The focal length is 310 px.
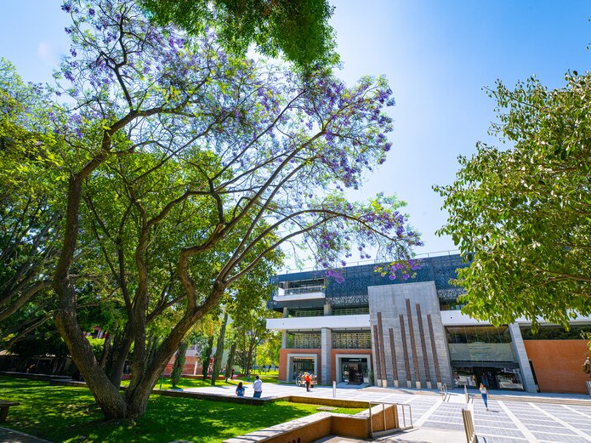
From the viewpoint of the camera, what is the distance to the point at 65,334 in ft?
26.6

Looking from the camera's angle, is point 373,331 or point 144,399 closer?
point 144,399

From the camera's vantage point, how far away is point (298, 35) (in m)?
6.56

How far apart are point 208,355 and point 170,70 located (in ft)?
109

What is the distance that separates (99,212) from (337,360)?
29.3m

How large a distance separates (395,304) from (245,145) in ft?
87.5

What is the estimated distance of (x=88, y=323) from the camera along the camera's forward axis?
786 inches

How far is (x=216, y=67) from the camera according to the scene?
9.25 meters

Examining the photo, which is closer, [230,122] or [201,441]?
[201,441]

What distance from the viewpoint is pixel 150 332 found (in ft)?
57.7

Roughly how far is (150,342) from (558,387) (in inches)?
1216

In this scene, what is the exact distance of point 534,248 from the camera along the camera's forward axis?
5.11 metres

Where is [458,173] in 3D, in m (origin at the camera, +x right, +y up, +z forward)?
(3.60, 1.05, 6.85)

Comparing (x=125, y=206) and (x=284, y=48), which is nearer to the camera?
(x=284, y=48)

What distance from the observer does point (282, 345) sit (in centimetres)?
3810

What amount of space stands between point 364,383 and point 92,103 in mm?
34055

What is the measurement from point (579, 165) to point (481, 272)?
87.6 inches

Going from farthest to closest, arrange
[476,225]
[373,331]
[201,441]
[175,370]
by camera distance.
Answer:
[373,331]
[175,370]
[201,441]
[476,225]

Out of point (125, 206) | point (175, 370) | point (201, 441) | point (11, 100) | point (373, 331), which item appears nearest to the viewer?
point (201, 441)

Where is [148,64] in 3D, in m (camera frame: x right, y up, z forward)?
(-4.39, 4.69, 9.31)

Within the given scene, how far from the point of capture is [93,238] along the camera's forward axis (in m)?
12.5

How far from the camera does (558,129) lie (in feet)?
16.4

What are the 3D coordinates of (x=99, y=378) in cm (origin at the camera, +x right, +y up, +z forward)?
(-522, -420, 833)
